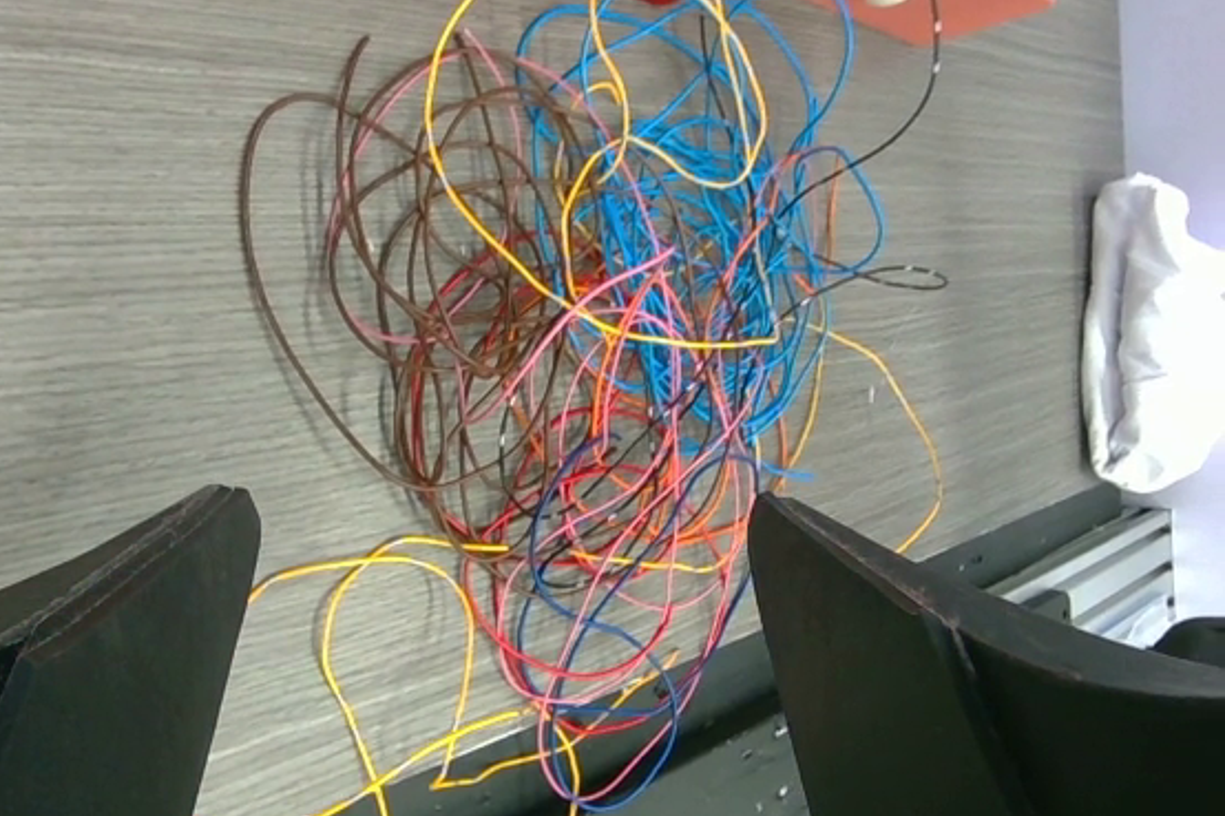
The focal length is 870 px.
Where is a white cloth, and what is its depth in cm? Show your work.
Location: (1153, 326)
Edge pixels: (1153, 178), (1153, 492)
Size in the image = 492 - 178 = 314 px
Actual size ~ 21.1 cm
Depth = focal length * actual size / size in the image = 870 * 21.1 / 314 = 58.5 cm
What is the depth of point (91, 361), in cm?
22.8
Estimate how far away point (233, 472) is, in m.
0.250
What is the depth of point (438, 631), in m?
0.291
